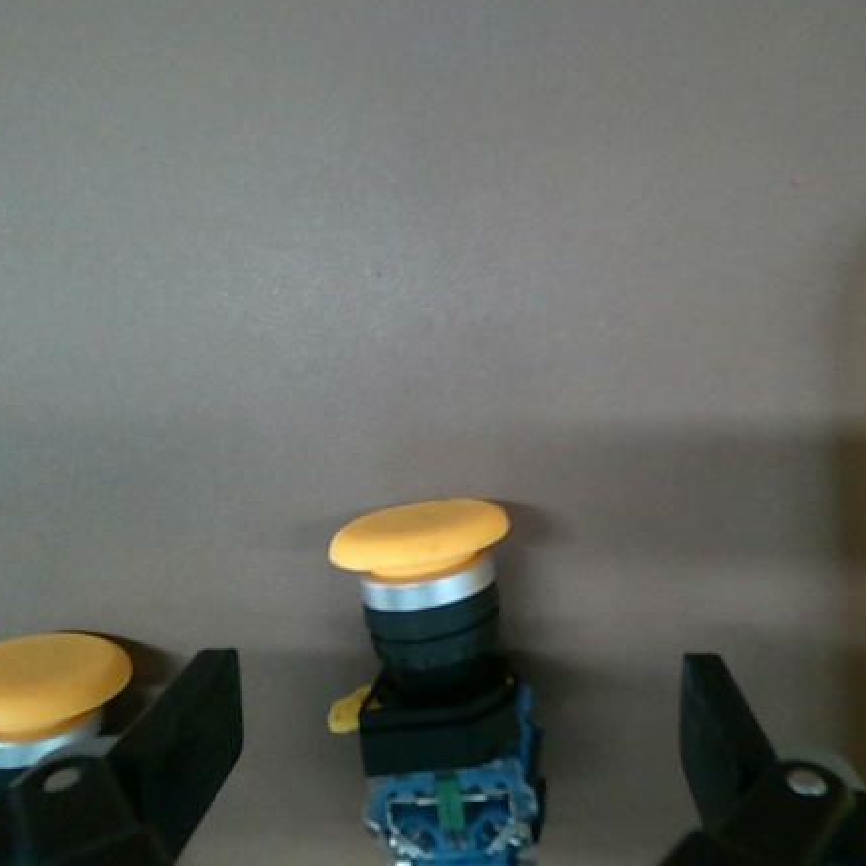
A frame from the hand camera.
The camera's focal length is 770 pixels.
Question: What's the distance from the claw tips to the yellow button at (22, 688) (inches)?
Answer: The gap is 4.0 inches.

